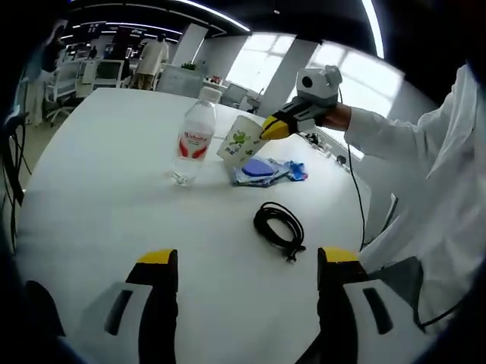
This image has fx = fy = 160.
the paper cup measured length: 87 millimeters
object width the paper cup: 58 millimeters
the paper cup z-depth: 263 millimeters
